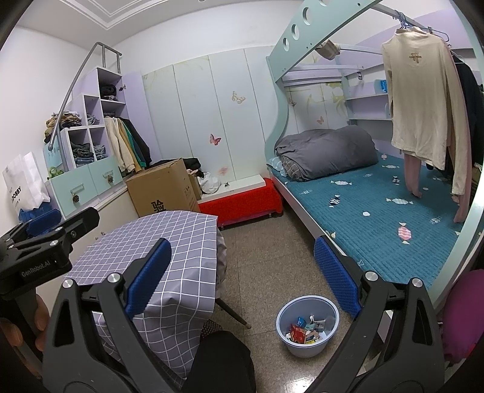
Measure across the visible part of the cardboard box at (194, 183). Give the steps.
Actual size: about 25.6 cm
Opposite edges: (192, 174), (199, 199)
Apparent size = sqrt((199 - 192)^2 + (199 - 174)^2) = 26 px
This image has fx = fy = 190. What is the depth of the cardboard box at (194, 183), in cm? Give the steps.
Distance from the camera = focal length * actual size / apparent size = 190 * 25.6 / 26 = 187.1 cm
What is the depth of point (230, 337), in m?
0.373
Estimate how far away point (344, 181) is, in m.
1.255
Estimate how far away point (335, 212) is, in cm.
91.5
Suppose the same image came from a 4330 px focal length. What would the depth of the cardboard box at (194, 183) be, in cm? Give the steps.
Distance from the camera = focal length * actual size / apparent size = 4330 * 25.6 / 26 = 4263.4 cm
